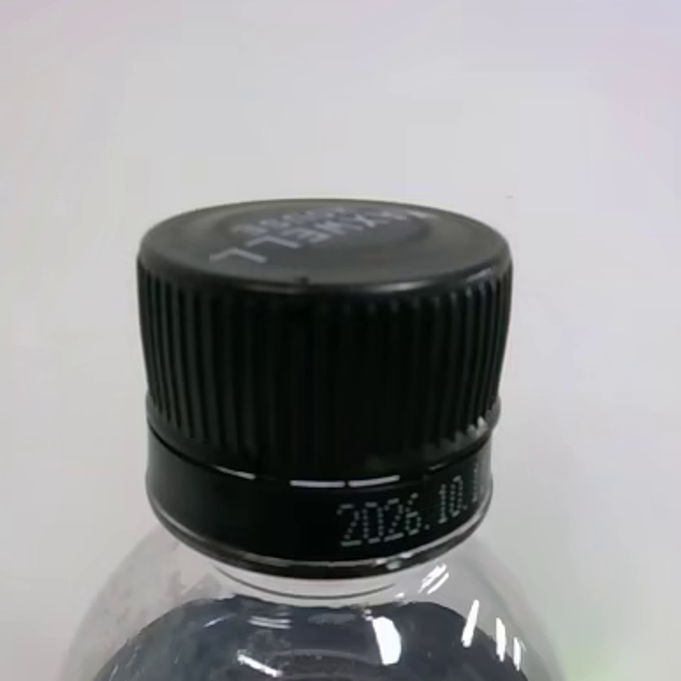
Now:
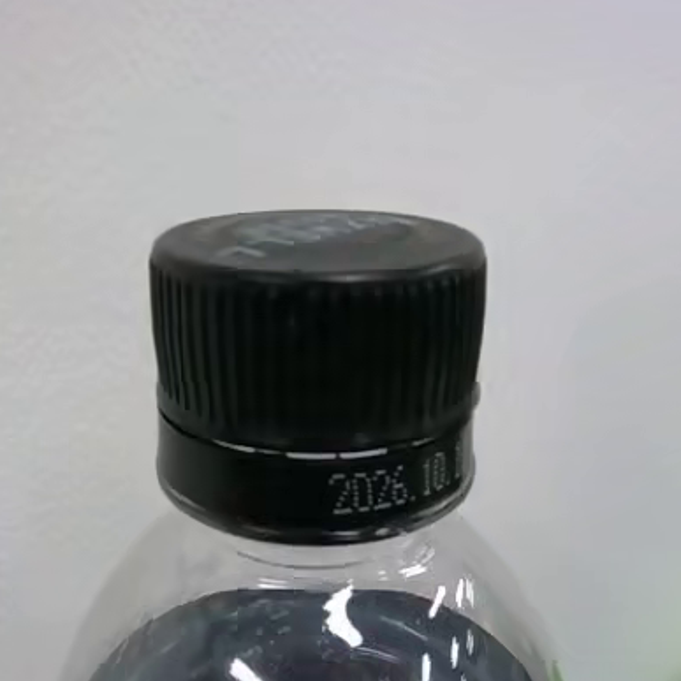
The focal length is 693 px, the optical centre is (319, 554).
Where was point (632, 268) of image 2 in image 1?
[503, 451]
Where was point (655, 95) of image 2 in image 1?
[525, 371]
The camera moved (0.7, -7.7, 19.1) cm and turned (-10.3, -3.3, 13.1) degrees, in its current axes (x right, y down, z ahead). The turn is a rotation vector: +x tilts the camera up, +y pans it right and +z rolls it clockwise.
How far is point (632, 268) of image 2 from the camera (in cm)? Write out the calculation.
Same point in image 1: (503, 451)
Lens distortion: small
With the camera's turn undone = (503, 451) rotated by (10.3, 3.3, -13.1) degrees = (512, 269)
Disparity in x = 512 - 632 = -120 px
Pixels from centre = 512 - 319 = 193 px
Depth = (focal length * move right - pixels from centre * move ahead) / disparity = (693 * 0.7 - 193 * 19.1) / (-120) = (485.1 - 3686.3) / (-120) = -3201.2 / (-120) = 26.7 cm
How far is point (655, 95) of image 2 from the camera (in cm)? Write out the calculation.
Same point in image 1: (525, 371)
Lens distortion: small
With the camera's turn undone = (525, 371) rotated by (10.3, 3.3, -13.1) degrees = (520, 173)
Disparity in x = 520 - 655 = -135 px
Pixels from centre = 520 - 319 = 201 px
Depth = (focal length * move right - pixels from centre * move ahead) / disparity = (693 * 0.7 - 201 * 19.1) / (-135) = (485.1 - 3839.1) / (-135) = -3354 / (-135) = 24.8 cm
